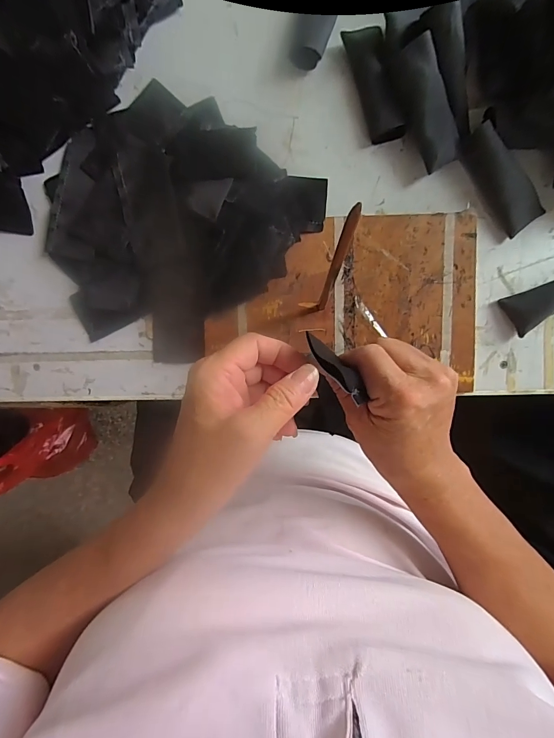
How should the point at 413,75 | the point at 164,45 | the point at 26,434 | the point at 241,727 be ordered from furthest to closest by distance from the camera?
the point at 26,434 → the point at 164,45 → the point at 413,75 → the point at 241,727

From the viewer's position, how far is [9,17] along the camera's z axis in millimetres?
330

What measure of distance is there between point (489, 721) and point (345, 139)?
439 mm

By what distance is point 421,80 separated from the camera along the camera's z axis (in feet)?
1.075

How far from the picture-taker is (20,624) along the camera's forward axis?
215 millimetres

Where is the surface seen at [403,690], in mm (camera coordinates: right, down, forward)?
(55, 139, 156)

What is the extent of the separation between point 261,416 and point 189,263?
0.750ft

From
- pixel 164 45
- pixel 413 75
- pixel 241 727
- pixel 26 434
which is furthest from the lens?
pixel 26 434

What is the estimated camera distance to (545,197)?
1.186ft

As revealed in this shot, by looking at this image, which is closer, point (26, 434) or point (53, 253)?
point (53, 253)

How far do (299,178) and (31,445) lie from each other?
3.180 ft

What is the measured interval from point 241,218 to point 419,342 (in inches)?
8.40

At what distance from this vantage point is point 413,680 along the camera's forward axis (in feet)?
0.523

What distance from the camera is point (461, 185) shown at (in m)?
0.362

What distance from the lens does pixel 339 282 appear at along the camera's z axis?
1.197 feet

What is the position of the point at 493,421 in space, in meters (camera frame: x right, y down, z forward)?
(0.544, 0.132, 0.910)

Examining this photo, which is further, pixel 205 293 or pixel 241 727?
pixel 205 293

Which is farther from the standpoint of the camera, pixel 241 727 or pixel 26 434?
pixel 26 434

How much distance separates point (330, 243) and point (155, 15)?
283mm

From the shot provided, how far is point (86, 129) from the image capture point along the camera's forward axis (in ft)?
1.240

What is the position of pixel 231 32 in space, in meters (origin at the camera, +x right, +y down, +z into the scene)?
(-0.046, -0.343, 0.370)

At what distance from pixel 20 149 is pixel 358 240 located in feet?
1.150

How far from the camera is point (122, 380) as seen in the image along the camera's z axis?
1.284 feet
